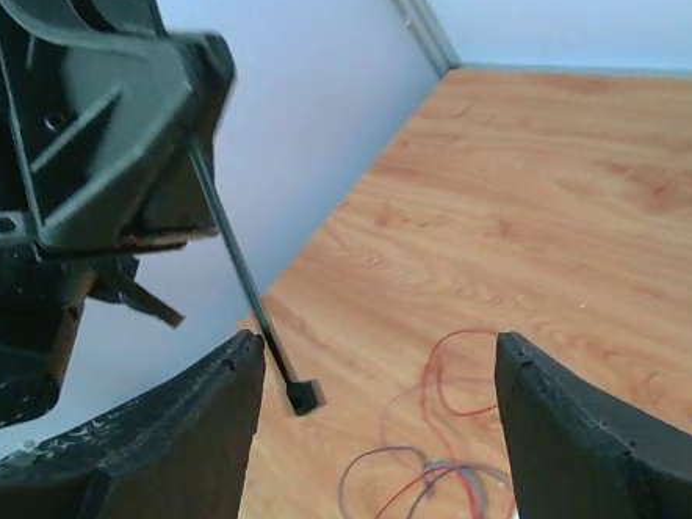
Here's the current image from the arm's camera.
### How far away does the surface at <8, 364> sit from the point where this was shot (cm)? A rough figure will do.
29cm.

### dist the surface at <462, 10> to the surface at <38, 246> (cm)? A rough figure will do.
78cm.

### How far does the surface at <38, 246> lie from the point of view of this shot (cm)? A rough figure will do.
20cm.

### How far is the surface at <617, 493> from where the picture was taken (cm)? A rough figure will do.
8cm.

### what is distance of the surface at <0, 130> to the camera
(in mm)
208mm.

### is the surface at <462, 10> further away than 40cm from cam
Yep.

